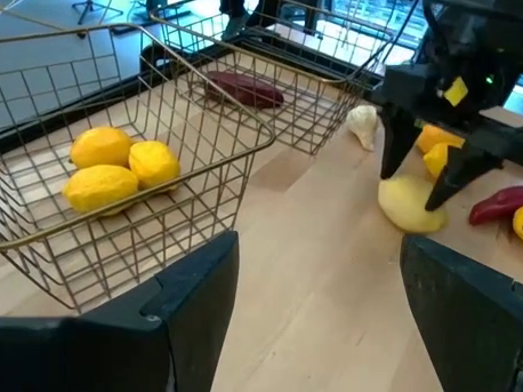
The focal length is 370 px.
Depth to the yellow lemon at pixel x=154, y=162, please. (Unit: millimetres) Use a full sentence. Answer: Along the camera's viewing axis, the yellow lemon at pixel x=154, y=162 is 389 millimetres out.
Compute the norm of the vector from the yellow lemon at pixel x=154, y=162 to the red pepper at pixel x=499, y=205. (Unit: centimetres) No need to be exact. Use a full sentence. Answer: In the real scene, the yellow lemon at pixel x=154, y=162 and the red pepper at pixel x=499, y=205 are separated by 40 centimetres, point to point.
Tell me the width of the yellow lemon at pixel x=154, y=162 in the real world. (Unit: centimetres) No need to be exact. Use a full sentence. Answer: The real width of the yellow lemon at pixel x=154, y=162 is roughly 4 centimetres.
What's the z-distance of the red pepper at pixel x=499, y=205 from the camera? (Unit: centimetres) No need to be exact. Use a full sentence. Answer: Measured from the camera, the red pepper at pixel x=499, y=205 is 43 centimetres away.
